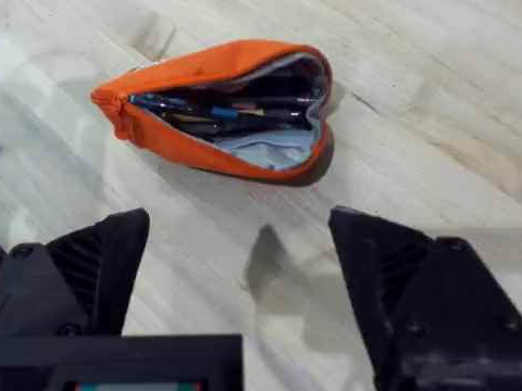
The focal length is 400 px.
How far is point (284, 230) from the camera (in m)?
0.383
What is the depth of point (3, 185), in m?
0.493
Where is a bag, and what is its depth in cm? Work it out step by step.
Position in the image: (218, 108)
Opposite edges: (93, 101), (318, 112)
Size in pixels = √((318 − 93)² + (112 − 101)²) = 225 px
Actual size ≈ 20.7 cm
Depth = focal length × actual size ÷ size in pixels = 400 × 20.7 ÷ 225 = 36.8 cm
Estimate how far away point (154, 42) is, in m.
0.446
